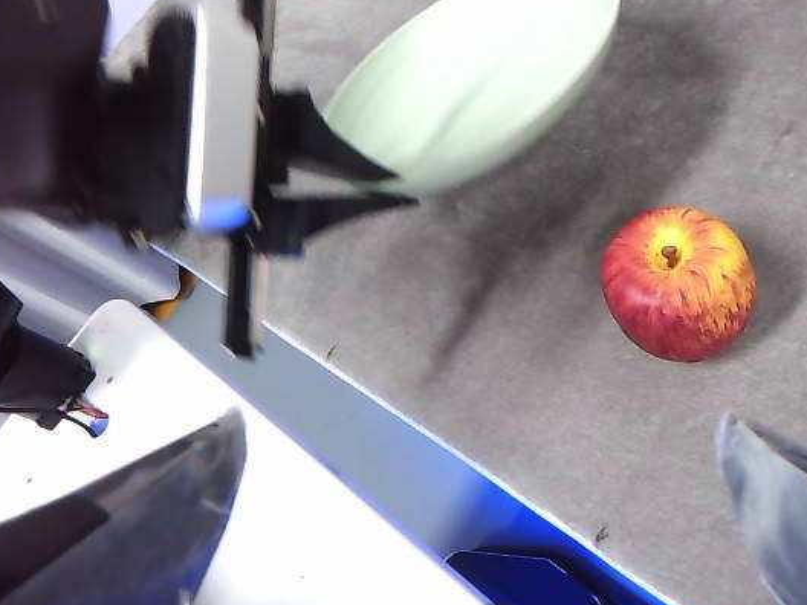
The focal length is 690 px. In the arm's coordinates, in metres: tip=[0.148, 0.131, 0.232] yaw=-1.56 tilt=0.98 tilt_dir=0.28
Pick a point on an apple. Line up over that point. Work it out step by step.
Apple: at (680, 281)
Where the gripper would land: (664, 603)
Gap right in the picture: about 0.033 m
Gap up in the picture: about 0.122 m
Picture right, in the arm's axes = (cos(yaw), sin(yaw)) = (cos(-1.56), sin(-1.56)) = (0.011, -1.000)
Picture up, in the arm's axes = (-sin(yaw), cos(yaw)) = (1.000, 0.011)
Move = gap right * picture right + gap up * picture up = 0.033 * (0.011, -1.000) + 0.122 * (1.000, 0.011) = (0.122, -0.032) m
Target = tip + move = (0.148, 0.131) + (0.122, -0.032) = (0.270, 0.099) m
Distance to move = sqrt(0.122^2 + (-0.032)^2) = 0.126 m
Lined up before the move (within 0.02 m)? 0.126 >= 0.02, so no
